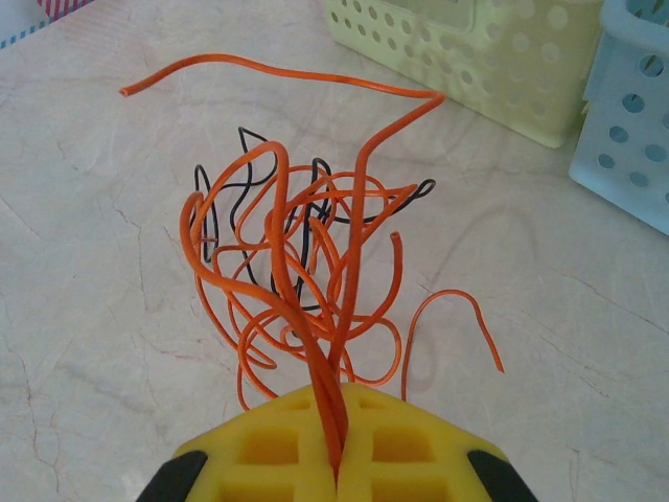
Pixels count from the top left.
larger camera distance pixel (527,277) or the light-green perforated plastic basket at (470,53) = light-green perforated plastic basket at (470,53)
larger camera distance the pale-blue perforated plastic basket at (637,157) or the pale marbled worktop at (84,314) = pale marbled worktop
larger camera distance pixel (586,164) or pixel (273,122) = pixel (273,122)
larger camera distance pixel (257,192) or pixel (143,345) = pixel (257,192)
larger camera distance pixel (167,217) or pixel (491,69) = pixel (167,217)
